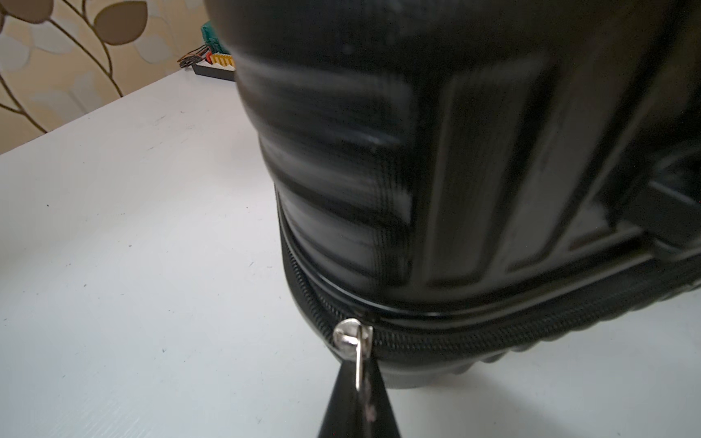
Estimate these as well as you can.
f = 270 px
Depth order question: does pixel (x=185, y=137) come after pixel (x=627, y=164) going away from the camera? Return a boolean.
true
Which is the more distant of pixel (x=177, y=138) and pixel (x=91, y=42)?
It would be pixel (x=91, y=42).
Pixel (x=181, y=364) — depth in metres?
0.196 metres.
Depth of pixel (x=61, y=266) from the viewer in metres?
It's about 0.264 metres away.
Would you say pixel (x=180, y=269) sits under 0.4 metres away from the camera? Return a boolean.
true
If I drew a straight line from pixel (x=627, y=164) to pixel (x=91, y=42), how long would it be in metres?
Straight line: 0.733 metres.
